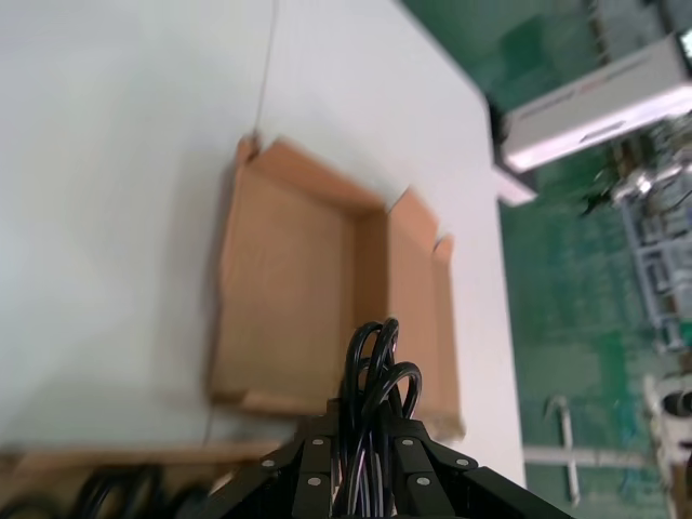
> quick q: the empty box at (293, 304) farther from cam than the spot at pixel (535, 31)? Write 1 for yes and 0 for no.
0
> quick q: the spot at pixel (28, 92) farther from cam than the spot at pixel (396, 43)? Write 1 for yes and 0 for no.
0
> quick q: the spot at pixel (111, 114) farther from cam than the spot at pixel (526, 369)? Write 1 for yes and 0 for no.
0
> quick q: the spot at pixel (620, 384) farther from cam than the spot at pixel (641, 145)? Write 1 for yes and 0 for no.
0
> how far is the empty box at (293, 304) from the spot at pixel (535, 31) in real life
14.6 feet
